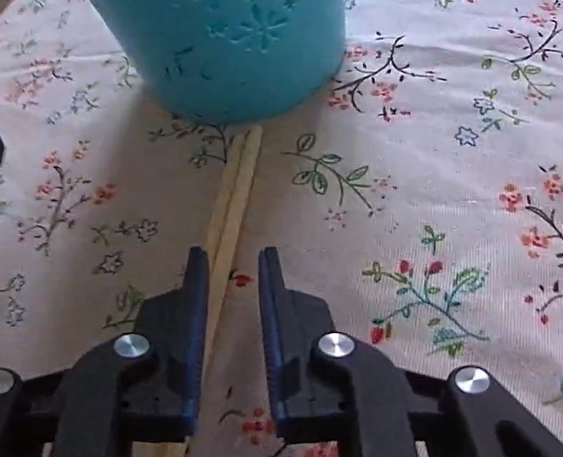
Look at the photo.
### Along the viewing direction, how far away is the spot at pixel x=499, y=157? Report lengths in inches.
5.1 in.

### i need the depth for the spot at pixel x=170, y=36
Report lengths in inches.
4.7 in.

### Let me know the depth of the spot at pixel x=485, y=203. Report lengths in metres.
0.123 m.

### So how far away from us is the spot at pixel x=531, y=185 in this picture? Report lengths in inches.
4.8 in.

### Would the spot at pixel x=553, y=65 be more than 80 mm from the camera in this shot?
Yes.

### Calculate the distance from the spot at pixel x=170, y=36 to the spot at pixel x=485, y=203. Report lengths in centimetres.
10.8 cm.

